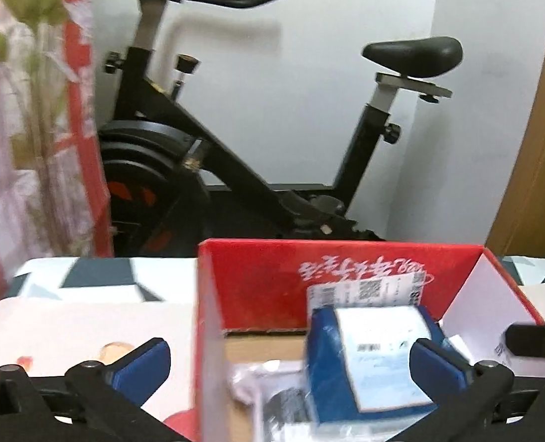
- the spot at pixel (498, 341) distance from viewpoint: 0.309 metres
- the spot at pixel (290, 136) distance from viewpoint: 1.151 metres
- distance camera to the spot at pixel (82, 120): 0.635 metres
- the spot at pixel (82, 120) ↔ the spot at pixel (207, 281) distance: 0.522 metres
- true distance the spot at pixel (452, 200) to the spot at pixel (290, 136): 0.528 metres
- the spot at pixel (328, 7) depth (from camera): 0.964 metres
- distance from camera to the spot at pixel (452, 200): 0.931 metres
